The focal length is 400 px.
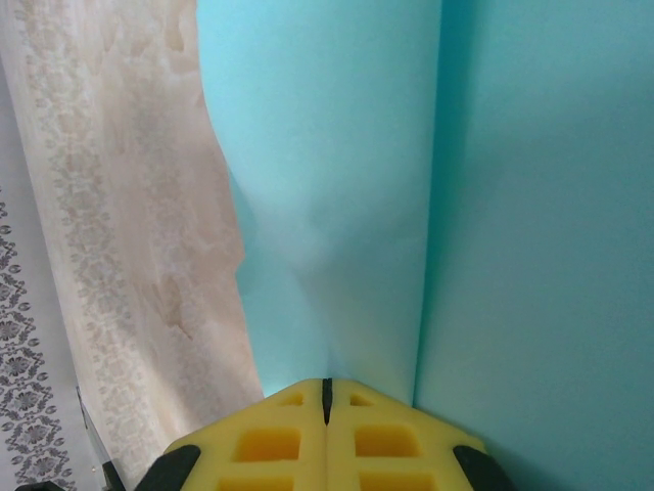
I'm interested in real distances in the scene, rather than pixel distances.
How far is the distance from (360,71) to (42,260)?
0.700 m

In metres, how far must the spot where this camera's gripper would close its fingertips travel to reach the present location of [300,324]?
0.019

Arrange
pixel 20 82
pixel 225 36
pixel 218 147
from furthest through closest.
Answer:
1. pixel 20 82
2. pixel 218 147
3. pixel 225 36

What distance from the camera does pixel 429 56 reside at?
0.061m

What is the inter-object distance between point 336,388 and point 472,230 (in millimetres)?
45

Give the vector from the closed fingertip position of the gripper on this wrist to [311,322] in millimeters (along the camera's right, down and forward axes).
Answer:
(-4, -18, 2)

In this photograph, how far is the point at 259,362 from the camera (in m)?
0.113

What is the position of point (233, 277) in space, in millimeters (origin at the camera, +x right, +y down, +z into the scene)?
(-30, 9, 127)

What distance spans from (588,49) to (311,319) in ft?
0.235

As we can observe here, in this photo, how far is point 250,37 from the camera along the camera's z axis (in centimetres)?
8.6

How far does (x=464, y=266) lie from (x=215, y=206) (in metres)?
0.087

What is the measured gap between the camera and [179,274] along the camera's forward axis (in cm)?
16.5

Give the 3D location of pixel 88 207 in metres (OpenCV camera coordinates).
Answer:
(-0.170, -0.030, 0.284)

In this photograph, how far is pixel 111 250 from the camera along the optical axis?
25.2 centimetres

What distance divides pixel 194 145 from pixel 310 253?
0.214ft

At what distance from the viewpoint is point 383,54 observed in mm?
65

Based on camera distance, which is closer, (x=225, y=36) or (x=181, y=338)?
(x=225, y=36)

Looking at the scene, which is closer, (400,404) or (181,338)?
(400,404)

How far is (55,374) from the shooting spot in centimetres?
64.0

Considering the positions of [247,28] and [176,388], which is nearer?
[247,28]

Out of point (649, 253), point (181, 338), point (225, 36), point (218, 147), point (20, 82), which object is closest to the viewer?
point (649, 253)

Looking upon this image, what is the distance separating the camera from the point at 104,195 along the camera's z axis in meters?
0.237

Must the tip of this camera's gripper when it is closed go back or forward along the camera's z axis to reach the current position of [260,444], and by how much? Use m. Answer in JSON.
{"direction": "back", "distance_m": 0.022}

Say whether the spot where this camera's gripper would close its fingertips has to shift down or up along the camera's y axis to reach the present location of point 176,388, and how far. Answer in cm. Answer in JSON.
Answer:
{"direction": "down", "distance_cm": 3.5}

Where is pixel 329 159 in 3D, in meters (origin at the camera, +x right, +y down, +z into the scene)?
(0.000, -0.018, 0.079)

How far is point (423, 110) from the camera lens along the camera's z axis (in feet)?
0.209

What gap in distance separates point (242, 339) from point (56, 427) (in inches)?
28.13
